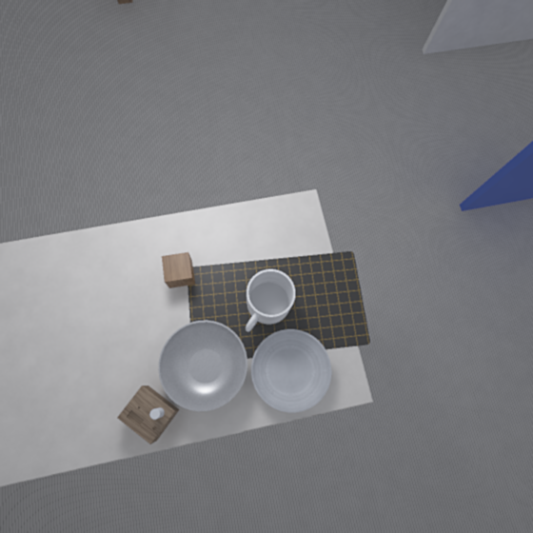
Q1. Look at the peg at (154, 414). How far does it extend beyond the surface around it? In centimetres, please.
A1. around 4.1cm

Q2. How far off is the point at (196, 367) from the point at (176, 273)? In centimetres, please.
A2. around 20.2cm

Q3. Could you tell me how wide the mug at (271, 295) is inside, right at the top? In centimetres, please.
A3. around 9.0cm

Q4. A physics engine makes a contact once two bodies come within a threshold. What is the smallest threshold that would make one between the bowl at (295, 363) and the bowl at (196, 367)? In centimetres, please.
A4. around 1.5cm

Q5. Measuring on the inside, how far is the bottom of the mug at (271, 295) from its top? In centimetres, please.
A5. around 9.1cm

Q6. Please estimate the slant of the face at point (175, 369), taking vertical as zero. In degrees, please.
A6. around 50°

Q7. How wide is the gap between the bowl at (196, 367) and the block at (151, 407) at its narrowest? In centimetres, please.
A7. around 1.3cm

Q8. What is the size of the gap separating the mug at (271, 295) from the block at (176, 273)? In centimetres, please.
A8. around 12.0cm

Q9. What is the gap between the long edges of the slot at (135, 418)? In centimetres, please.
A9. around 1.5cm

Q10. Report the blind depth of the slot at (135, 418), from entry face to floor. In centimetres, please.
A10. around 0.7cm

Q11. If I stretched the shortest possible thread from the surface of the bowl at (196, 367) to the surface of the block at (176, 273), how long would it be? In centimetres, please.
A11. around 9.3cm

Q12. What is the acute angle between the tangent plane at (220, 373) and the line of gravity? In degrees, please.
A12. around 85°

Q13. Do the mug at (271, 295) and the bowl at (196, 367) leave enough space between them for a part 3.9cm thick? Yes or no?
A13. no

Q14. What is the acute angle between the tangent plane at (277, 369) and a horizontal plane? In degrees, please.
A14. around 0°

